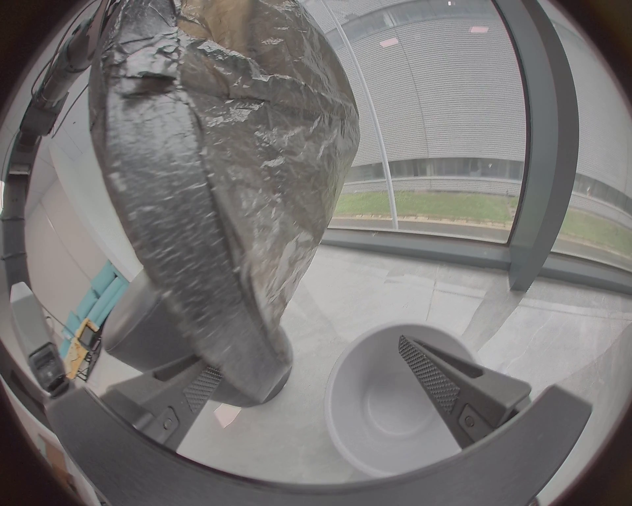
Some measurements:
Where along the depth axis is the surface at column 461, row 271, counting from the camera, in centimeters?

Approx. 48.1 cm.

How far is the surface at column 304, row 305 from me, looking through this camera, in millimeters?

Approx. 655 mm.

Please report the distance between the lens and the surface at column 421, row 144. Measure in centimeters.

Approx. 41.3 cm.

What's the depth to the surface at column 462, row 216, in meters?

Approx. 0.491 m.

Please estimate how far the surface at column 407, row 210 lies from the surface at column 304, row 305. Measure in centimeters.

Approx. 54.7 cm.

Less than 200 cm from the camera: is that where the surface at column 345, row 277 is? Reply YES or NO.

YES.

